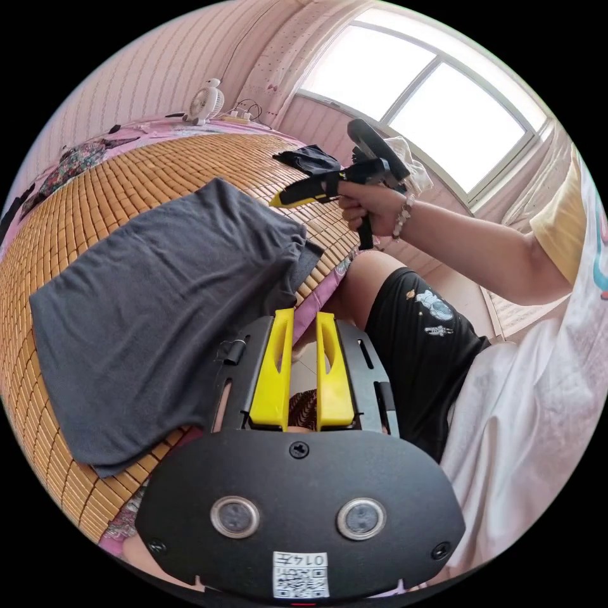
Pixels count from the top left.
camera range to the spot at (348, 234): 0.413 m.
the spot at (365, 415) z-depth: 0.061 m.
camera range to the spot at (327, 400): 0.067 m.
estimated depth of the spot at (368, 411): 0.062 m.
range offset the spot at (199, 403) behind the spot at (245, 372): 0.065 m.
